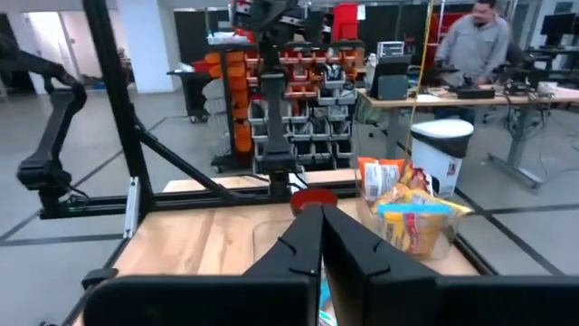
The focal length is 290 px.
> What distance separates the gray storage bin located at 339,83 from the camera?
222.5 cm.
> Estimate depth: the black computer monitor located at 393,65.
218.0 cm.
